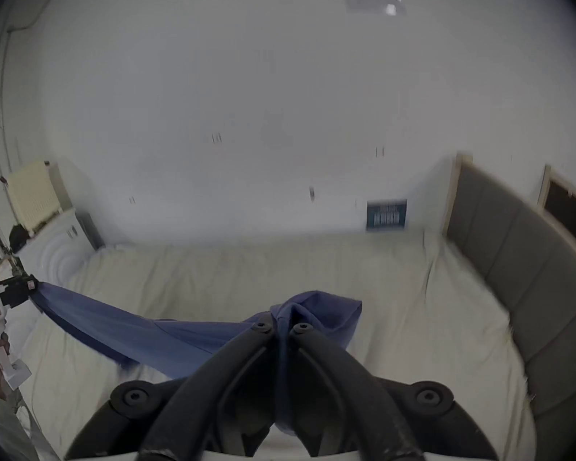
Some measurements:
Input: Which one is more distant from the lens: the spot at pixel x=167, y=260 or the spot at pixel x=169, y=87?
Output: the spot at pixel x=167, y=260
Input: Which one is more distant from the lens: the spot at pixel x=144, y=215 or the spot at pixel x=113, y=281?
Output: the spot at pixel x=144, y=215
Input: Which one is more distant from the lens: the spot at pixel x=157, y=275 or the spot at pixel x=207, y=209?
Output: the spot at pixel x=207, y=209
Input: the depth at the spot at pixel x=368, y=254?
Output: 69.3 cm
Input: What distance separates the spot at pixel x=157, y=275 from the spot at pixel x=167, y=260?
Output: 10.2 cm
